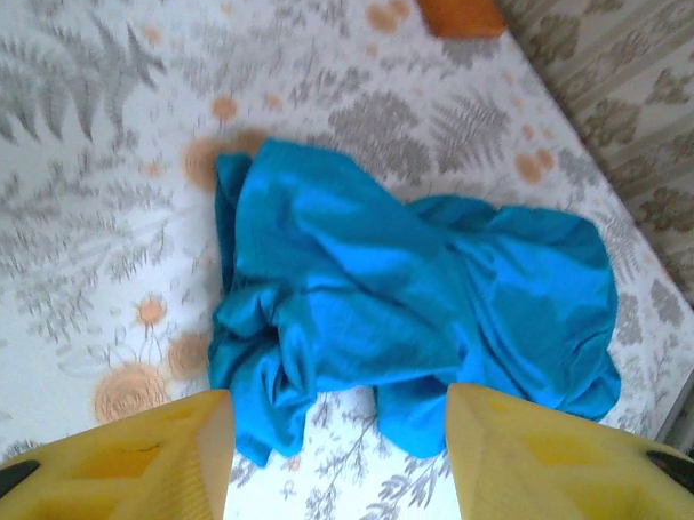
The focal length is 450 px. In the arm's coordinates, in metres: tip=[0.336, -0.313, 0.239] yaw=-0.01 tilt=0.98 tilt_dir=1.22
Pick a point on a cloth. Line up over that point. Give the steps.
Cloth: pixel (357, 288)
Spot straight below the gripper: (184, 442)
Offset right in the image ≈ 0.096 m
Offset up in the image ≈ 0.097 m
Image right, in the arm's axes = (cos(yaw), sin(yaw)) = (cos(-0.01), sin(-0.01)) = (1.000, -0.010)
Image up, in the arm's axes = (-sin(yaw), cos(yaw)) = (0.010, 1.000)
Move = offset right × image right + offset up × image up = 0.096 × (1.000, -0.010) + 0.097 × (0.010, 1.000) = (0.097, 0.096) m
New position = tip + move = (0.336, -0.313) + (0.097, 0.096) = (0.433, -0.217) m
Distance to move = √(0.097² + 0.096²) = 0.136 m
Lined up to begin with (within 0.02 m)? 0.136 ≥ 0.02, so no
